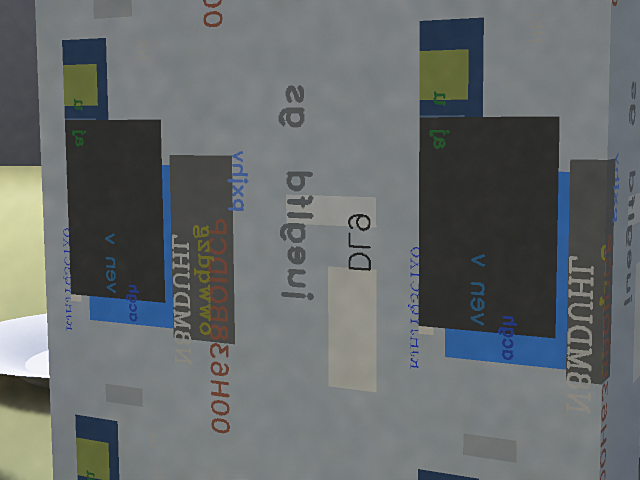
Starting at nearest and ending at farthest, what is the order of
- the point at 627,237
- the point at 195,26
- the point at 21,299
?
the point at 627,237 < the point at 195,26 < the point at 21,299

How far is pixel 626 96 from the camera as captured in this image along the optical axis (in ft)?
0.947

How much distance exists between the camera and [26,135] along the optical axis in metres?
3.098

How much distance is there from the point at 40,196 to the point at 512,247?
5.385 ft

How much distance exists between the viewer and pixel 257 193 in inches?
12.64

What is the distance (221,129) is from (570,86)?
0.360 ft

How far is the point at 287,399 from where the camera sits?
324 millimetres

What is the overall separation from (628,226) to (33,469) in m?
0.237

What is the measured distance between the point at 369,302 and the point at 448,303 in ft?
0.081

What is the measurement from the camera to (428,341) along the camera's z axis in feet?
0.983

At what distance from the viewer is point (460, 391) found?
297 millimetres

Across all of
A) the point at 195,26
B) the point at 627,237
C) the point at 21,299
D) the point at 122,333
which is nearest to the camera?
the point at 627,237

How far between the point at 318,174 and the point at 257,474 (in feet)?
0.325

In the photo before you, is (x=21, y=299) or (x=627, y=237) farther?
(x=21, y=299)

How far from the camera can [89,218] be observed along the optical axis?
35.3cm

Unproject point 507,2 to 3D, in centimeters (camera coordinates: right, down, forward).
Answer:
(5.0, -6.4, 27.9)

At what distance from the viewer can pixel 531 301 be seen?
28.4cm

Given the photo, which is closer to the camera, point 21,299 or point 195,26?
point 195,26

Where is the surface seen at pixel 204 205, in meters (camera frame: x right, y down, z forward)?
(-0.037, -0.011, 0.330)

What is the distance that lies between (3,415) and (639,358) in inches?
11.15

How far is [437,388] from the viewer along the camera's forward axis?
0.984 ft

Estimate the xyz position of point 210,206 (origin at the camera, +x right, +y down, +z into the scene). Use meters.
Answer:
(-0.035, -0.011, 0.329)
